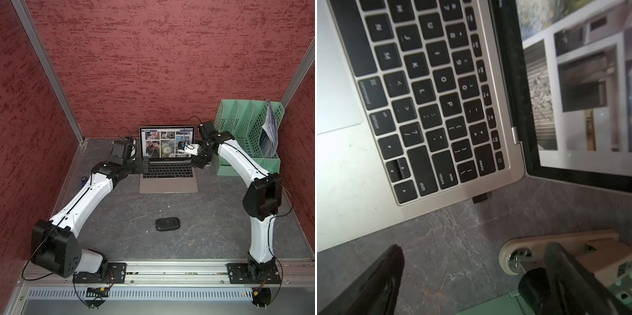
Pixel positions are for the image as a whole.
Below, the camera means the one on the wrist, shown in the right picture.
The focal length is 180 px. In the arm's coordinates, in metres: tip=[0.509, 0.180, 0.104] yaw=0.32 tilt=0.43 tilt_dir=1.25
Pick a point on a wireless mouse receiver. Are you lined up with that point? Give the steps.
Wireless mouse receiver: pixel (481, 197)
Going straight down, the gripper lands at: (453, 202)
Offset right in the picture ~ 0.029 m
Offset up in the picture ~ 0.001 m
Picture right, in the arm's axes = (cos(yaw), sin(yaw)) = (cos(0.32), sin(0.32)) = (0.949, 0.315)
Picture up, in the arm's axes = (-sin(yaw), cos(yaw)) = (-0.315, 0.949)
Move = offset right * picture right + offset up * picture up = 0.029 * (0.949, 0.315) + 0.001 * (-0.315, 0.949) = (0.027, 0.010) m
New position = tip + move = (0.509, 0.180) + (0.027, 0.010) = (0.536, 0.190) m
Distance to move = sqrt(0.027**2 + 0.010**2) = 0.029 m
Lined up (within 0.02 m)? 0.029 >= 0.02, so no
